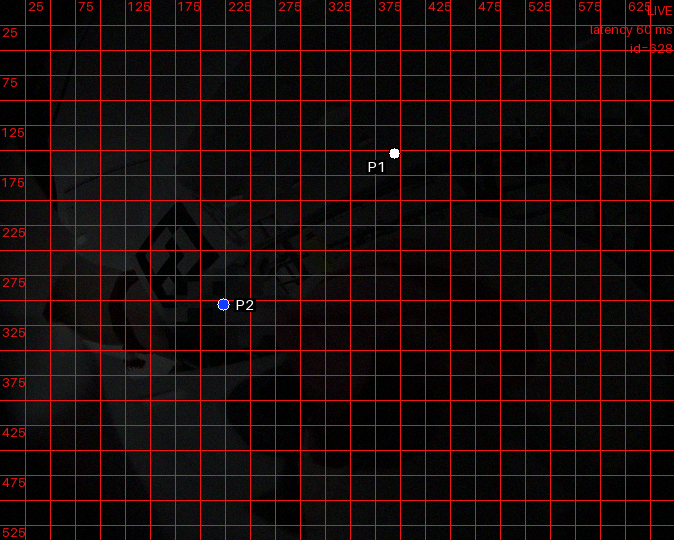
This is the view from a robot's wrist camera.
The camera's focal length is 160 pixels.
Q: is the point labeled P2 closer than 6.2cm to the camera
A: No
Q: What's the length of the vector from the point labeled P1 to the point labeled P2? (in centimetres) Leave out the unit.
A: 675
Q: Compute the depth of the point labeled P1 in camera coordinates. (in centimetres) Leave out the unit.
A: 493
